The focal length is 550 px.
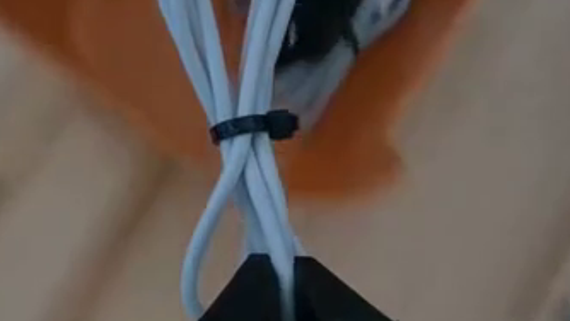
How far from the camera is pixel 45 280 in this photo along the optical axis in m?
0.28

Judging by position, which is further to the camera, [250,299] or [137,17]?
[137,17]

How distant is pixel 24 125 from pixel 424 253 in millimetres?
228

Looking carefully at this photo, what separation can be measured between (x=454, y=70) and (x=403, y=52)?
3.4cm

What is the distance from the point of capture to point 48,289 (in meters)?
0.28

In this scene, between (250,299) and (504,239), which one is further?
(504,239)

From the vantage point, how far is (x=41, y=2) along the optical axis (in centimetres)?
25.8

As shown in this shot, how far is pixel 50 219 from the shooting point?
0.917 ft

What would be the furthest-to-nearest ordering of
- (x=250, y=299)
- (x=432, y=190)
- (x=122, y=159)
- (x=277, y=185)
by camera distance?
1. (x=432, y=190)
2. (x=122, y=159)
3. (x=277, y=185)
4. (x=250, y=299)

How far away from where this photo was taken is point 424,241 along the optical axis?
31.4 centimetres

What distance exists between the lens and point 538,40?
1.118ft

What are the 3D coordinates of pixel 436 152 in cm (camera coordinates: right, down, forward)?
(8.4, -0.4, 32.1)

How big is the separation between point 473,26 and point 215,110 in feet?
0.85

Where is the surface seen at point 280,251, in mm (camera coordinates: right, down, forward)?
(-1, 17, 104)

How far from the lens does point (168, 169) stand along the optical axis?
29.4 cm

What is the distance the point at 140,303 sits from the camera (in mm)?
283

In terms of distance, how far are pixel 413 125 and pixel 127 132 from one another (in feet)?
0.52
